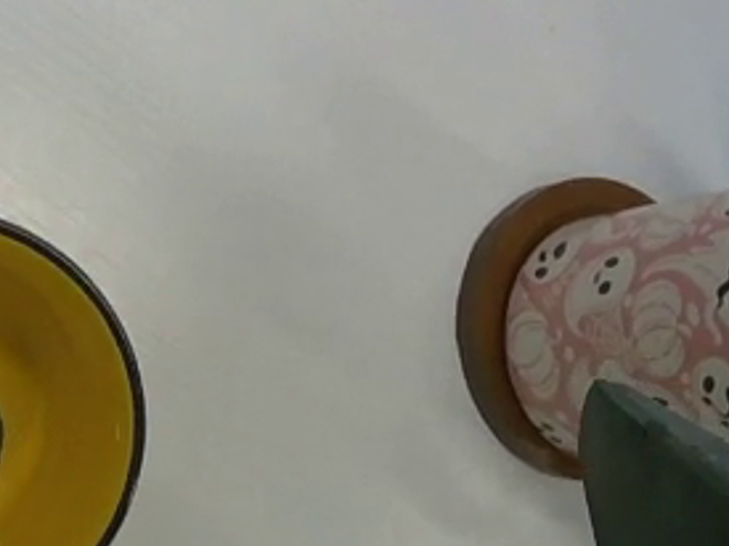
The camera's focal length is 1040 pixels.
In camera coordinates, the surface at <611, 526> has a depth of 133 millimetres.
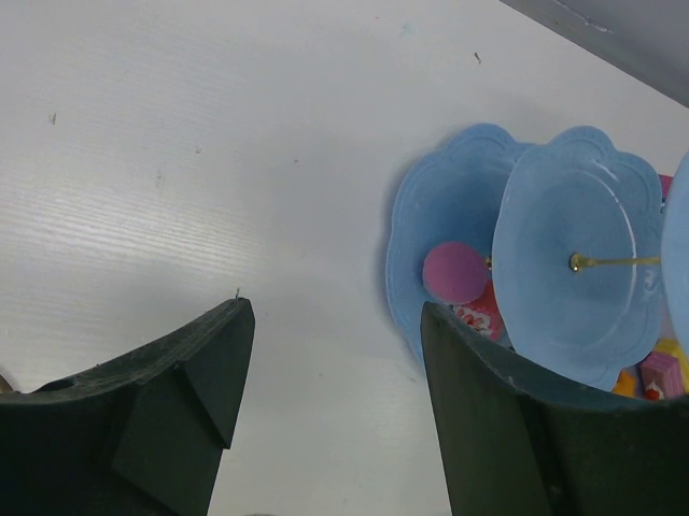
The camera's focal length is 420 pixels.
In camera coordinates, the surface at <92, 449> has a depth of 58 millimetres.
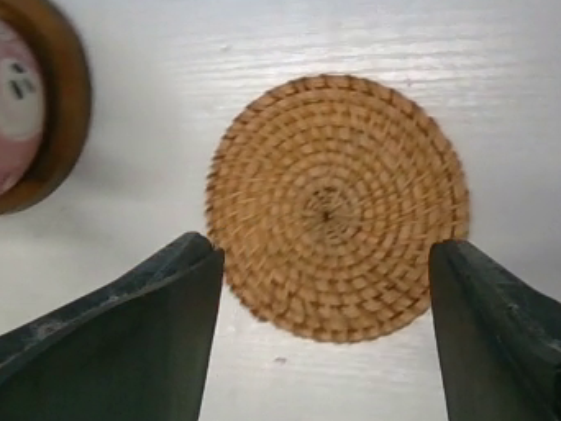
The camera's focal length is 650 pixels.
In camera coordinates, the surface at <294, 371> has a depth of 268 millimetres.
